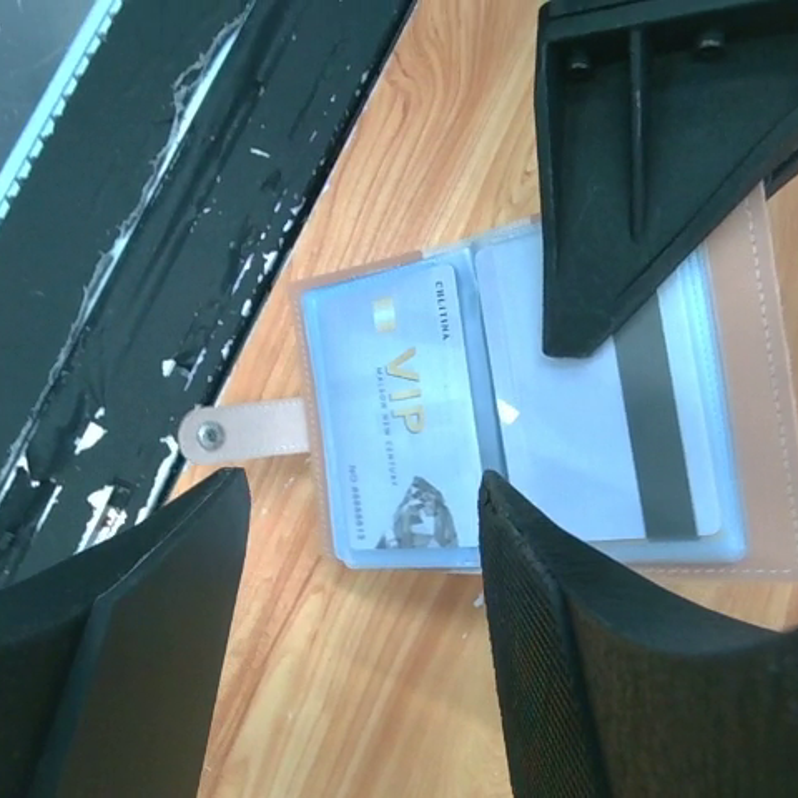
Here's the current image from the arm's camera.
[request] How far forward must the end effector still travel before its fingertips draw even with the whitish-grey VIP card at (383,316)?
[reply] 8.7 centimeters
